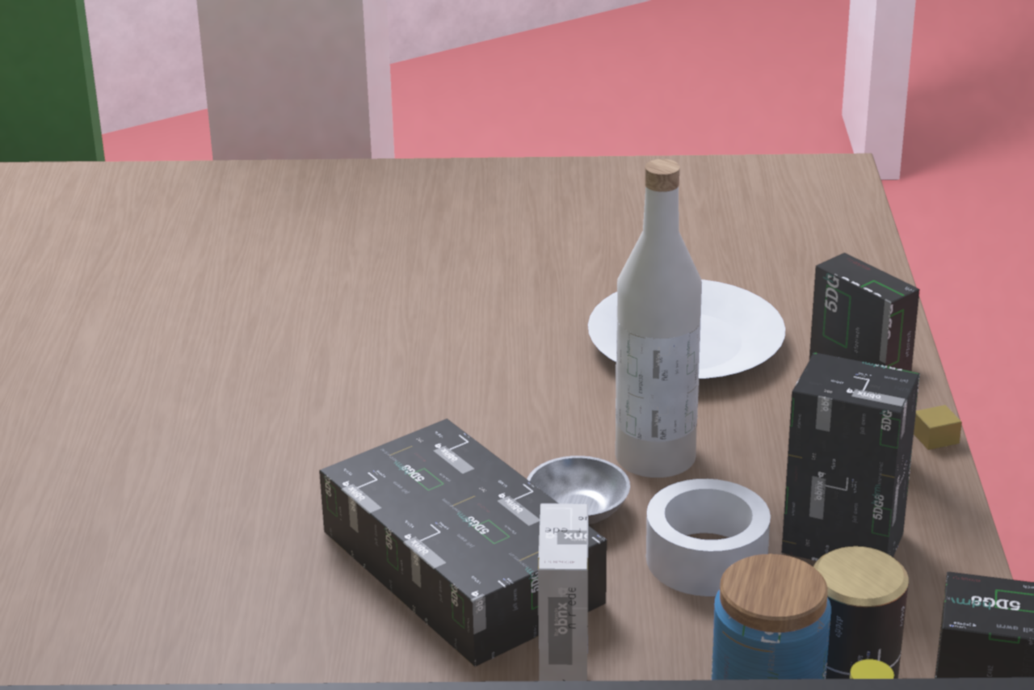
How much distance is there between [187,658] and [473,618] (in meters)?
0.243

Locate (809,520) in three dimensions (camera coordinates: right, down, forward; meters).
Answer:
(0.252, 0.152, 1.754)

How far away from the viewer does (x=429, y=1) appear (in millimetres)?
4472

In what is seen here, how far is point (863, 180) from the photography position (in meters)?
2.406

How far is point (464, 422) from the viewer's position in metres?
1.972

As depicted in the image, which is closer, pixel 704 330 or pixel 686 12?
pixel 704 330

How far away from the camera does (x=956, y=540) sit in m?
1.795

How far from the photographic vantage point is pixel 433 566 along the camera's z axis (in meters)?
1.662

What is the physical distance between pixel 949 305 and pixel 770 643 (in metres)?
2.147

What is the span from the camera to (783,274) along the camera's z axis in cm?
221.4

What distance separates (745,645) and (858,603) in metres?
0.108

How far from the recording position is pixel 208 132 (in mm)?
4197

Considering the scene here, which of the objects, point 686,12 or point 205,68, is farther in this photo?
point 686,12

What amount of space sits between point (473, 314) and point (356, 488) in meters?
0.430

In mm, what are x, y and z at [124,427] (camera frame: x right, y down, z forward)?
(-380, 80, 1972)

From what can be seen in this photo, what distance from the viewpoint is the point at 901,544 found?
5.881 feet

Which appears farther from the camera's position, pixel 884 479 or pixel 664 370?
pixel 664 370
